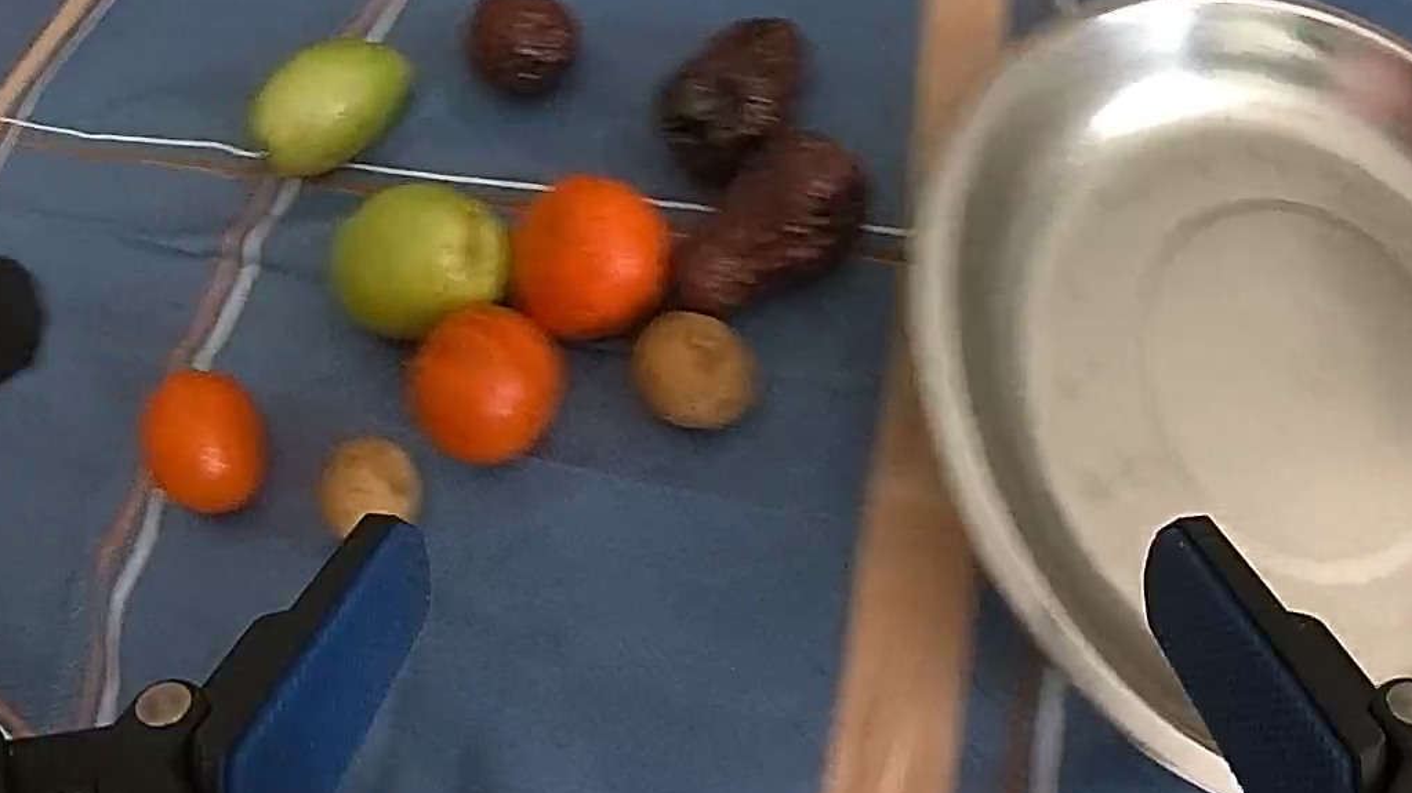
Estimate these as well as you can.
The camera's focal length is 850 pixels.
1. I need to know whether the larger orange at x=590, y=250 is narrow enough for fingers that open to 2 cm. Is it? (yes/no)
no
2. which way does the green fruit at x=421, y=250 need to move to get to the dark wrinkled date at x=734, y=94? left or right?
right
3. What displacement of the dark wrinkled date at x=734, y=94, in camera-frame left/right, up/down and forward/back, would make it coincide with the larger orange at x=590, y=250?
left 3.1 cm, then down 4.0 cm, then back 2.2 cm
